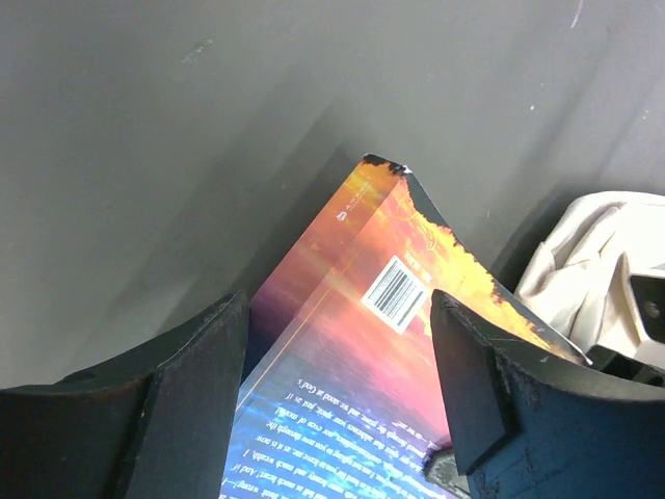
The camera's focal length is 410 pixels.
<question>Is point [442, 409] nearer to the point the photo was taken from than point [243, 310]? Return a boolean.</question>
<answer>false</answer>
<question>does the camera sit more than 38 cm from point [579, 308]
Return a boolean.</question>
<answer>false</answer>
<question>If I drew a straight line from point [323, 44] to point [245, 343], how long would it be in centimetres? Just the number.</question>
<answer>12.3</answer>
